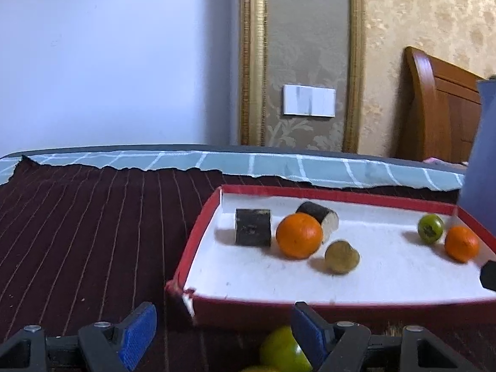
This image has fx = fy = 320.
Roughly how far is the red-walled white tray at (x=199, y=229) from the dark striped cloth at (x=57, y=246) in the actual scene? Tell me briefly.
=> About 16cm.
Let me know the depth of the dark striped cloth. Tell me briefly.
=> Somewhere near 30cm.
What width must the gripper clear to close on the yellow-green fruit at (x=341, y=255)? Tell me briefly.
=> Probably around 3cm.
How far does the yellow-green fruit at (x=341, y=255) lie from the point of view of this shot? Tell me briefly.
=> 26cm from the camera.
Looking at this photo, what's the depth of the red-walled white tray? Tell me briefly.
=> Approximately 28cm.
